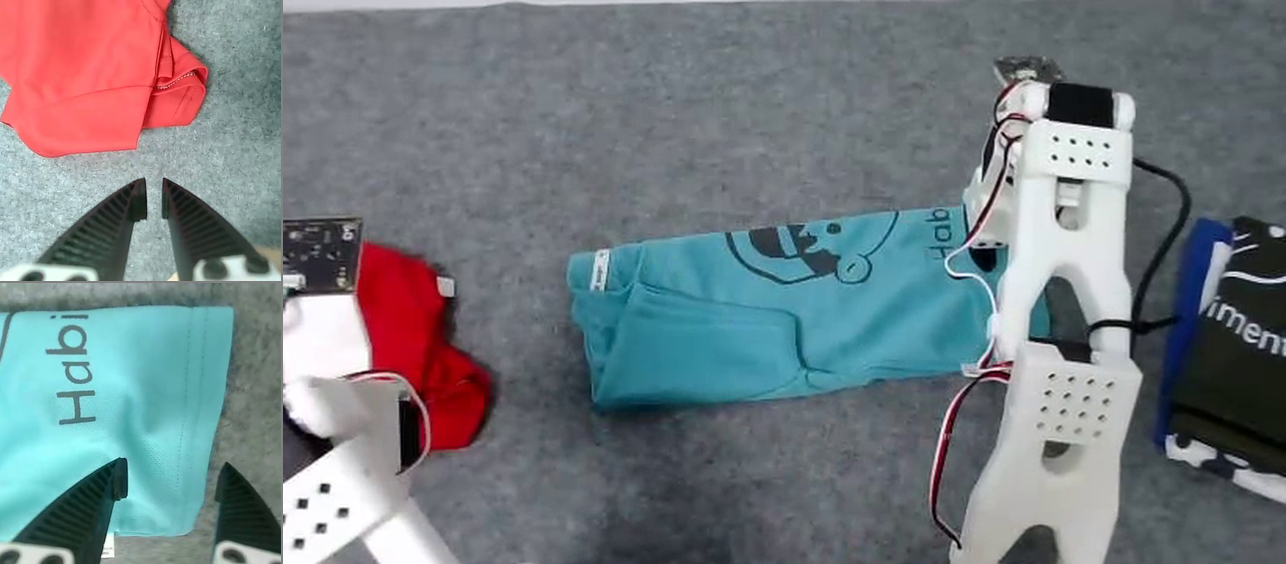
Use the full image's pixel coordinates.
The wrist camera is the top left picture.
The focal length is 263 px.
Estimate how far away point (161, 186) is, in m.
0.249
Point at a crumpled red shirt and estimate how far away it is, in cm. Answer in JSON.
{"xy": [87, 77], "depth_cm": 23.0}
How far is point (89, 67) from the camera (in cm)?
22.9
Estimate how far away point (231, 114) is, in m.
0.233
